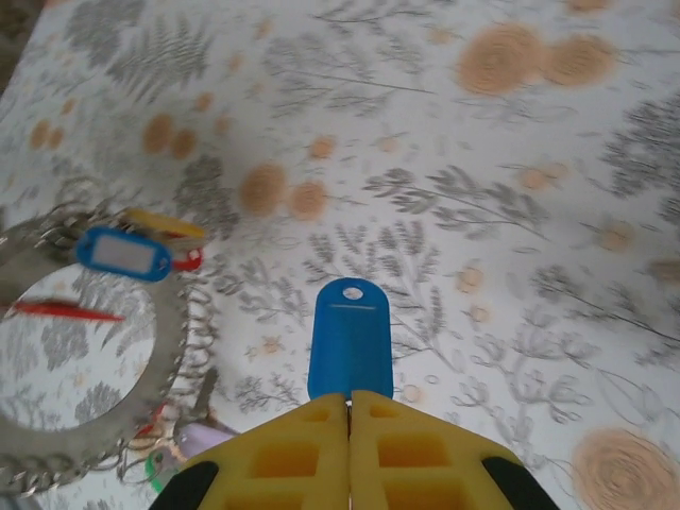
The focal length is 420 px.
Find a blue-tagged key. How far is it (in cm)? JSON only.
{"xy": [351, 329], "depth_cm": 10.5}
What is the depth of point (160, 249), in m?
0.221
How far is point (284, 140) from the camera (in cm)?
30.2
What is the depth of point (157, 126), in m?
0.377
